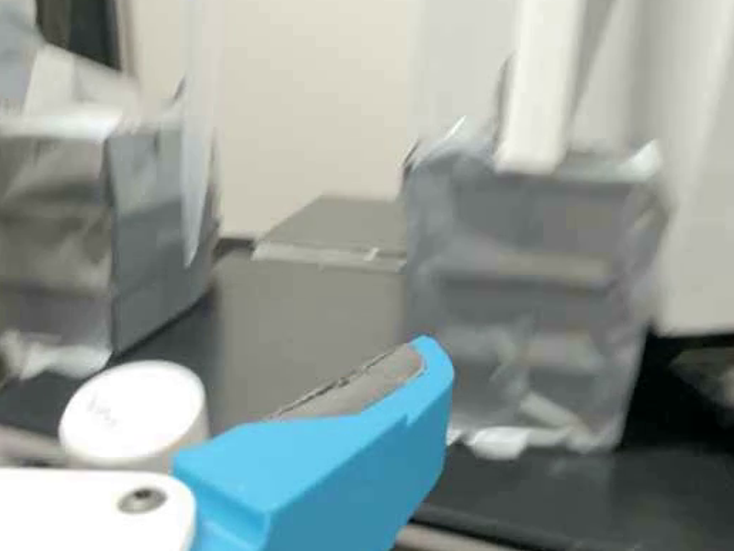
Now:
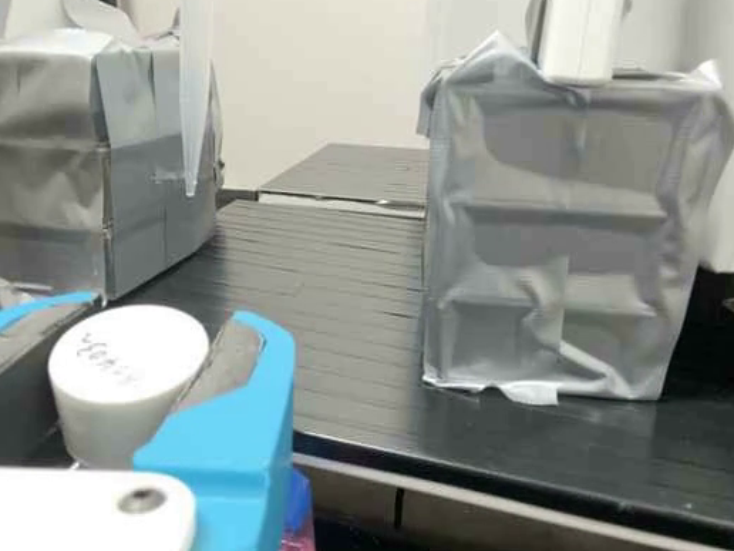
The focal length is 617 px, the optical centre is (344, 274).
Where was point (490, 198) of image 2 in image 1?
[458, 266]
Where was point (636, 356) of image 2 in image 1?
[592, 409]
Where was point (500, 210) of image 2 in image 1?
[467, 276]
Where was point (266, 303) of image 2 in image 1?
[259, 356]
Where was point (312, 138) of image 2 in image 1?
[306, 187]
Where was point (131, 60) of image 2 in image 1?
[139, 135]
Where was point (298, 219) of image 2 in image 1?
[290, 272]
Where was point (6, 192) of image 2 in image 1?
[20, 254]
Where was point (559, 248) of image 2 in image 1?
[521, 311]
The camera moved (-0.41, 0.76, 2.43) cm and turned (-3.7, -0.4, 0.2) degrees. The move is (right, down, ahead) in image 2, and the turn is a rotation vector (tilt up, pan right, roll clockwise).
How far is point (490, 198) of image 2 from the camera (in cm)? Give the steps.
Same point in image 1: (458, 266)
Lens distortion: small
With the camera's turn undone = (458, 266) rotated by (3.7, 0.4, -0.2) degrees = (463, 226)
Disparity in y = 226 − 198 = 28 px
Pixels from centre = 226 − 274 = -48 px
Depth = (focal length × move down − pixels from centre × move ahead) ÷ disparity = (617 × 0.76 − (-48) × 2.43) ÷ 28 = (468.92 − (-116.64)) ÷ 28 = 585.56 ÷ 28 = 20.9 cm
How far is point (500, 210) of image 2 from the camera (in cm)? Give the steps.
Same point in image 1: (467, 276)
Lens distortion: small
With the camera's turn undone = (467, 276) rotated by (3.7, 0.4, -0.2) degrees = (472, 236)
Disparity in x = 472 − 500 = -28 px
Pixels from centre = 472 − 344 = 128 px
Depth = (focal length × move right − pixels from centre × move ahead) ÷ disparity = (617 × (-0.41) − 128 × 2.43) ÷ (-28) = (-252.97 − 311.04) ÷ (-28) = -564.01 ÷ (-28) = 20.1 cm
